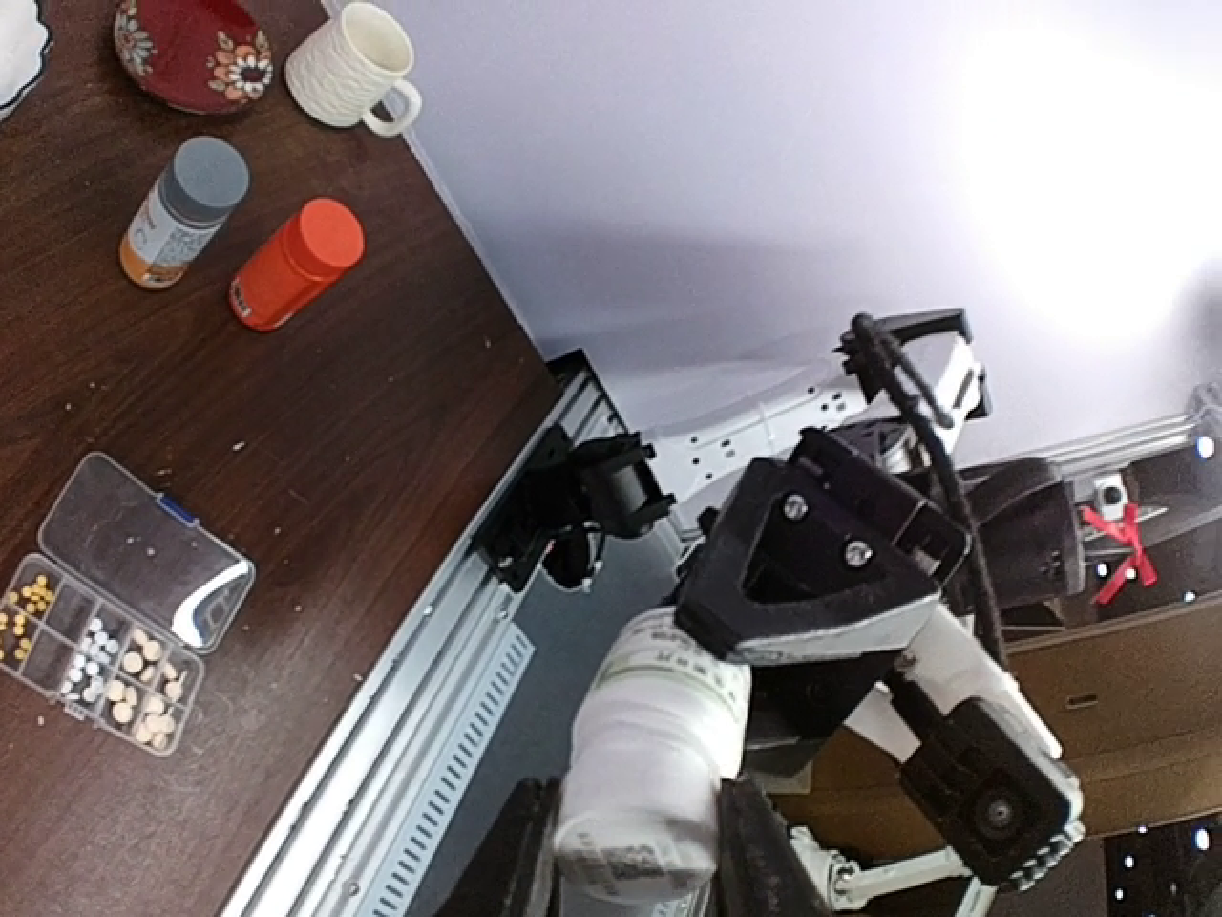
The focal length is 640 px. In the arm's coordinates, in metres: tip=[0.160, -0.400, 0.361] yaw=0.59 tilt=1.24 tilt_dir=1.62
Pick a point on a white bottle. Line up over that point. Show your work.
White bottle: at (659, 725)
Spot straight below the gripper: (116, 737)
Offset right in the image ≈ -0.004 m
Offset up in the image ≈ 0.014 m
Image right, in the arm's axes = (cos(yaw), sin(yaw)) = (cos(0.59), sin(0.59)) = (0.831, 0.556)
Image up, in the arm's axes = (-sin(yaw), cos(yaw)) = (-0.556, 0.831)
Move = offset right × image right + offset up × image up = -0.004 × (0.831, 0.556) + 0.014 × (-0.556, 0.831) = (-0.011, 0.009) m
Goal = tip + move = (0.160, -0.400) + (-0.011, 0.009) = (0.149, -0.391) m
Length of the move = √((-0.011)² + 0.009²) = 0.014 m
Already lined up (within 0.02 m)? 0.014 < 0.02, so yes
